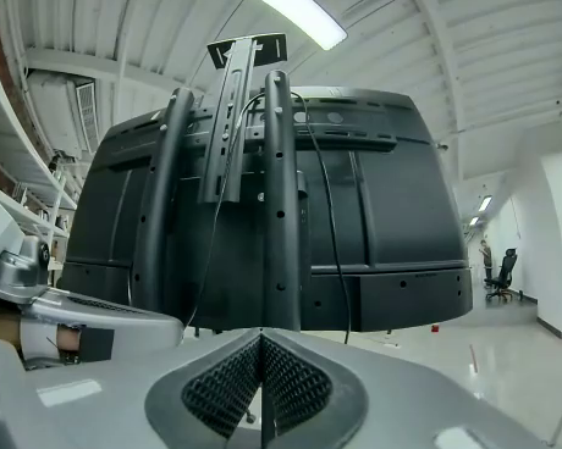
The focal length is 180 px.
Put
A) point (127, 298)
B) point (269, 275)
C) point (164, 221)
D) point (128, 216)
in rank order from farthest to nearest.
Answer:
point (128, 216), point (127, 298), point (164, 221), point (269, 275)

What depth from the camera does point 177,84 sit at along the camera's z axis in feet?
4.689

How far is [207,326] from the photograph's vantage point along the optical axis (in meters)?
0.275

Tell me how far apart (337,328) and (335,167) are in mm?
319

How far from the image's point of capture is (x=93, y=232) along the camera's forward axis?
0.374 meters

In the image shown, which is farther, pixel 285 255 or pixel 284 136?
pixel 284 136

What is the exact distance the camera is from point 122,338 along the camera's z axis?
0.235 ft

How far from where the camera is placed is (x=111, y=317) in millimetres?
72

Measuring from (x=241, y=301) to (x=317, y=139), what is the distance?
0.315m

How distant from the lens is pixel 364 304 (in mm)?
286

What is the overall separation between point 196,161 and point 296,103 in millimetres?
244

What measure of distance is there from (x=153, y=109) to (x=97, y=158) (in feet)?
5.954

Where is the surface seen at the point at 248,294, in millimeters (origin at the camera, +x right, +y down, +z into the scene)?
(-53, 117, 290)

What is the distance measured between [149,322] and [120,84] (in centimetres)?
227.2

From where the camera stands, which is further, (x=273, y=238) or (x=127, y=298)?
(x=127, y=298)

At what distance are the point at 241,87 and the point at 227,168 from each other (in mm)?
226

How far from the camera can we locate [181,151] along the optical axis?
314mm

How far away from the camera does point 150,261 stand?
23.1 cm

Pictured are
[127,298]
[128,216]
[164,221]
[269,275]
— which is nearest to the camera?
[269,275]

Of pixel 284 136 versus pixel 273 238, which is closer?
pixel 273 238

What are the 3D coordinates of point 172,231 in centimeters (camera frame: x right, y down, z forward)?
(-21.5, 1.2, 33.3)

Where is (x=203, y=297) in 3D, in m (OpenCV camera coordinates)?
(-0.134, 0.127, 0.291)

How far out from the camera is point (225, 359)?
66 millimetres
